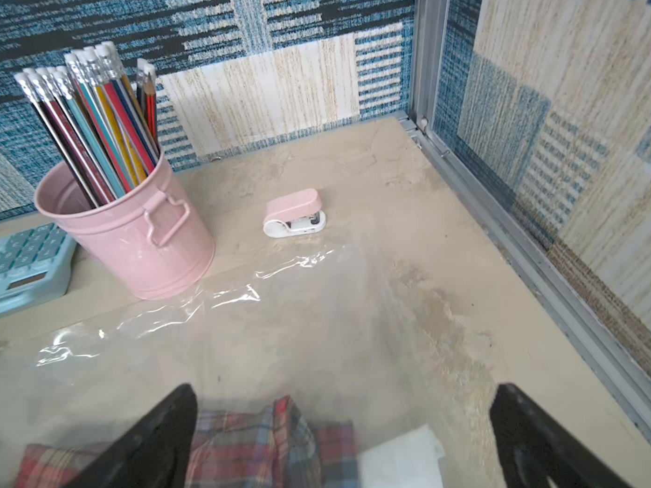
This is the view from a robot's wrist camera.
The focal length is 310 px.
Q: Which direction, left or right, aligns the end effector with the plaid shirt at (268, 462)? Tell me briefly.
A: Looks like left.
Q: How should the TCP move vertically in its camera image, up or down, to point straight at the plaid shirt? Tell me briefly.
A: Down, toward the plaid shirt.
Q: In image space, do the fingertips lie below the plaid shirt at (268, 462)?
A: No.
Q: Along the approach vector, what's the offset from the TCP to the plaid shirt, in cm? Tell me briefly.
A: Roughly 4.7 centimetres ahead of the tips.
